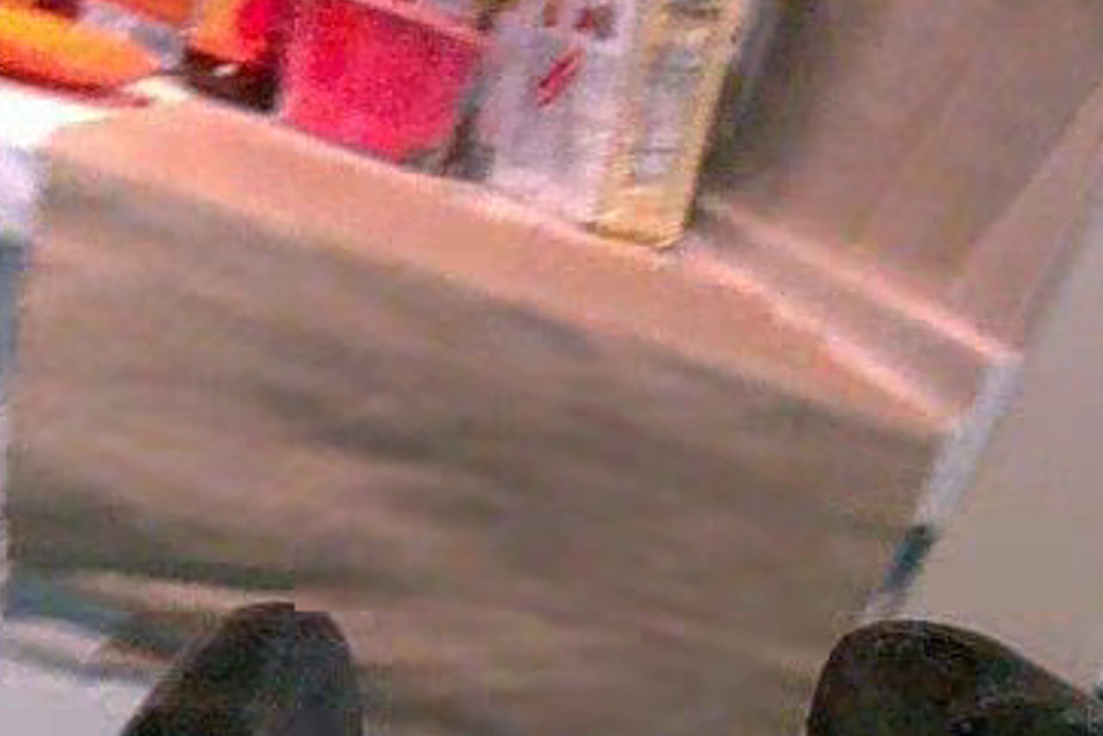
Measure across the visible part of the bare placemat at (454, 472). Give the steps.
Actual size ≈ 31.0 cm
Edge pixels: (23, 340), (865, 599)
Size in pixels = √((865 − 23)² + (599 − 340)²) = 881 px
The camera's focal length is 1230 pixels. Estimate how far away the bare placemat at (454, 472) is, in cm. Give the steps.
Distance = focal length × actual size / size in pixels = 1230 × 31.0 / 881 = 43.3 cm
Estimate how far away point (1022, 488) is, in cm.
44.5
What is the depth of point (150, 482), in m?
0.425
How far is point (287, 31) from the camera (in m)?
0.695
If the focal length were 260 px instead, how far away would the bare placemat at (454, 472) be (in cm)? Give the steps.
Distance = focal length × actual size / size in pixels = 260 × 31.0 / 881 = 9.1 cm
